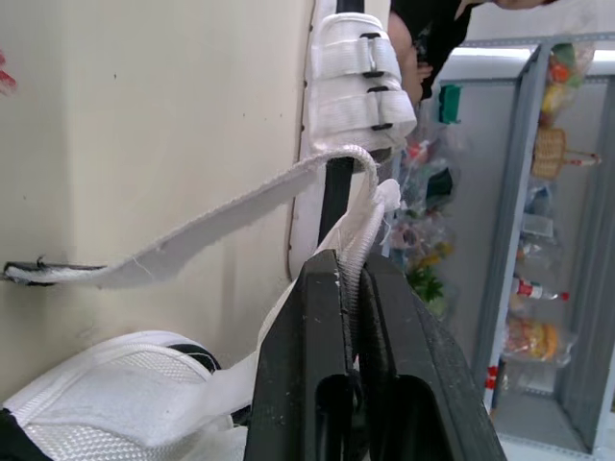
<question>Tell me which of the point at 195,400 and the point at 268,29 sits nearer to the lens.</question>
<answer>the point at 195,400</answer>
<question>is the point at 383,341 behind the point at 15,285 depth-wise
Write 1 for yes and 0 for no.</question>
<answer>0</answer>
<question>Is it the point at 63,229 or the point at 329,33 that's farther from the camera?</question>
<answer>the point at 329,33</answer>
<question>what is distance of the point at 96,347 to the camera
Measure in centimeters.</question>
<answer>13.1 cm</answer>
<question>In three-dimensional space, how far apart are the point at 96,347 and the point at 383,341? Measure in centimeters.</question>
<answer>11.1 cm</answer>
